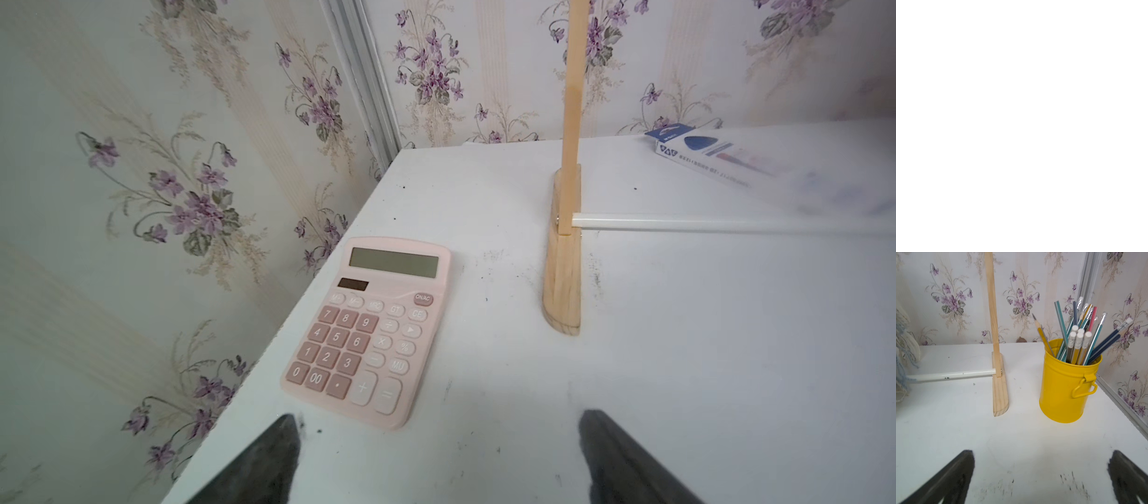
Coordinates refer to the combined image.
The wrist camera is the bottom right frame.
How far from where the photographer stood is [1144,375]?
0.31 meters

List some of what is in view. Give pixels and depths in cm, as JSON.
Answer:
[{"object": "cup", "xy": [1063, 391], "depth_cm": 21.4}]

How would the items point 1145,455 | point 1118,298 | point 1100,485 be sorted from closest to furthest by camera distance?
1. point 1100,485
2. point 1145,455
3. point 1118,298

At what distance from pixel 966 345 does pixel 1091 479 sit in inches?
18.60

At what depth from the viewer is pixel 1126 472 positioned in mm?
72

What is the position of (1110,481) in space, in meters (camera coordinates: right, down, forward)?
(0.120, 0.130, 0.178)

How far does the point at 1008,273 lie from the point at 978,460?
0.48 metres

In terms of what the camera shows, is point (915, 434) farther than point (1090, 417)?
No

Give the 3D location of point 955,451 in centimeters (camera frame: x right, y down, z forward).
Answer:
(-9.4, 9.8, 21.5)

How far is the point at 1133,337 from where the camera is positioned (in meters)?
0.33

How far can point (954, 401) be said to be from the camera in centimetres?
29.3

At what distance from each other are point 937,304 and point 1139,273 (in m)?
0.56

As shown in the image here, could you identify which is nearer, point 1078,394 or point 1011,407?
point 1078,394

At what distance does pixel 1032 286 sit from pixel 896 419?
477 mm

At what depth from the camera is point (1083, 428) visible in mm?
241

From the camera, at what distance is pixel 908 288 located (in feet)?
1.44

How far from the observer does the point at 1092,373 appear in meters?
0.19

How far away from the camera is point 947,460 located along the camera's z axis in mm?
205
